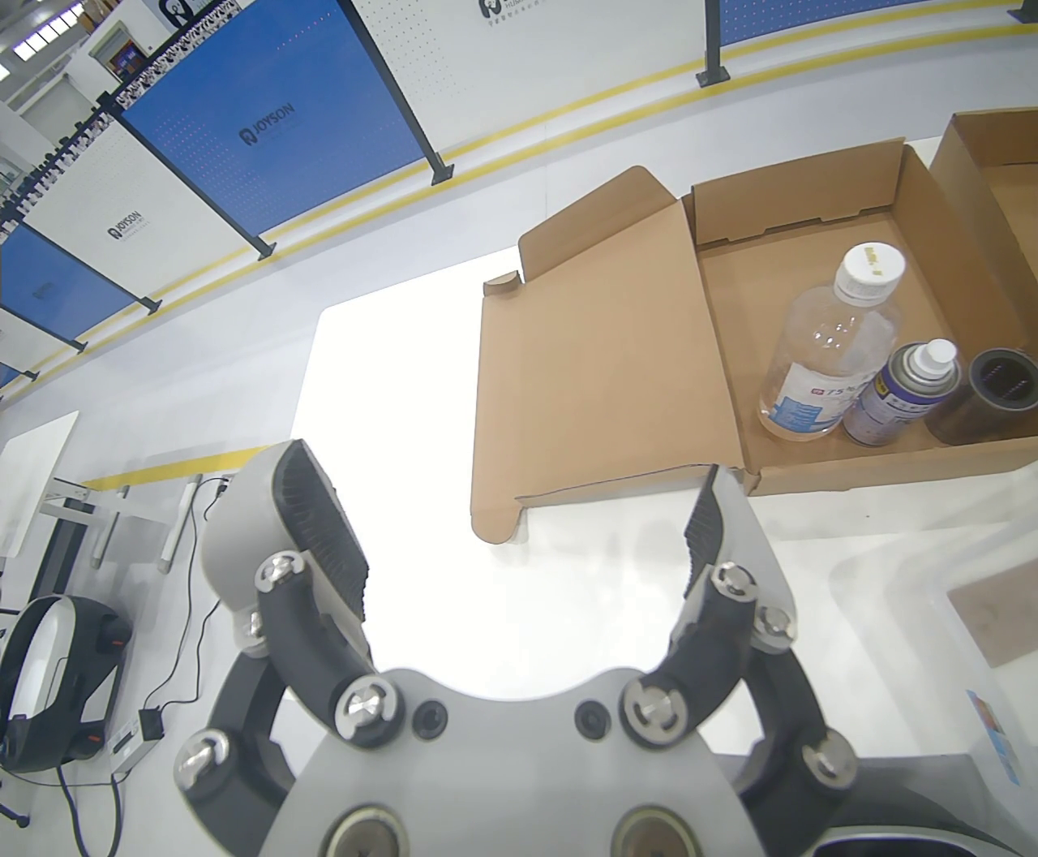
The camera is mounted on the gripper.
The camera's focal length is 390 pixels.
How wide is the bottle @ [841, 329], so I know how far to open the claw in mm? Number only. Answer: 62
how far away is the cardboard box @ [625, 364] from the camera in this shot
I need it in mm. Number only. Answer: 381
